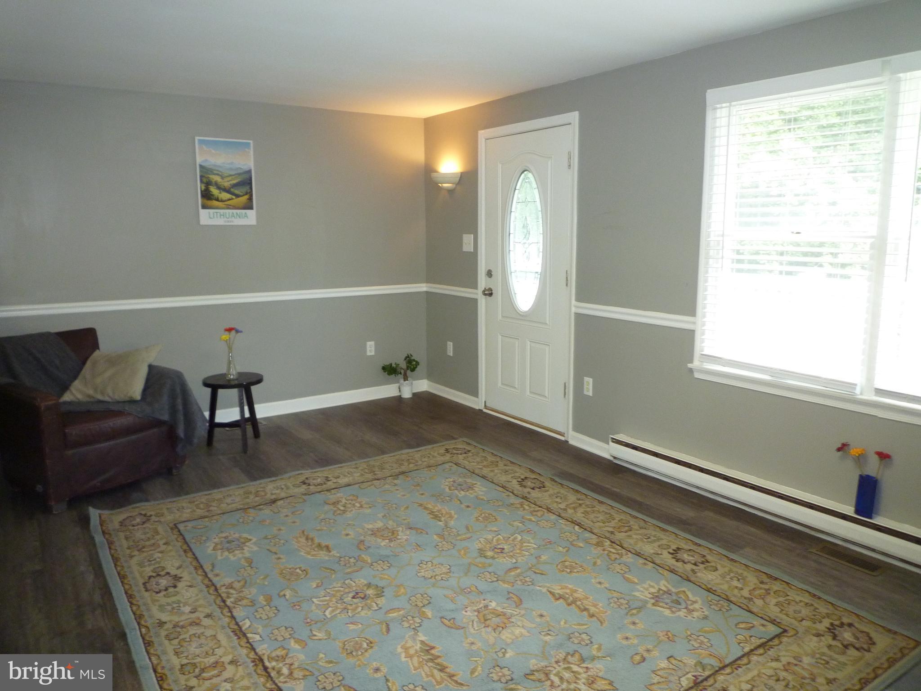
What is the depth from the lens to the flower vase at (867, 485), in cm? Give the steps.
Opposite edges: (863, 448), (863, 518)
Real span parallel to the image plane ~ 30.6 cm
Apparent span = 518 - 448 = 70 px
Focal length ~ 670 px
Depth = focal length * real span / apparent span = 670 * 30.6 / 70 = 292.9 cm
